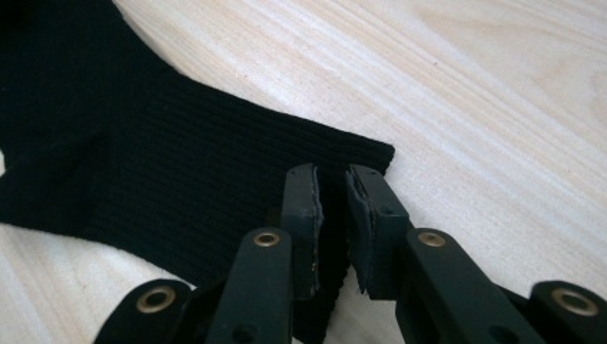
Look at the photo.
Point (467, 182) is how far from the camera? No need to be exact.
119 mm
Work out how far point (415, 123) is from the camera's viewpoint. No need to be exact.
129 mm
Depth reading at point (337, 177)? No need to be exact.
102 mm
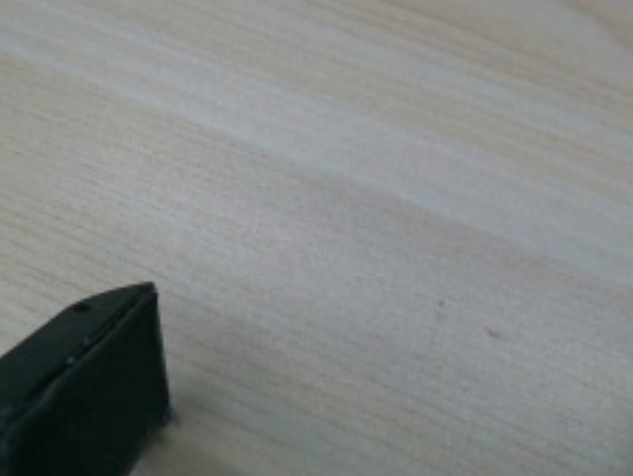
Point (521, 23) is how far from the camera? No need to be exact.
139 mm
Work out how far point (175, 35) is from the camera's viewpoint. No need to be exact.
147 mm
Depth reading at point (550, 240)? No need to be exact.
110 mm
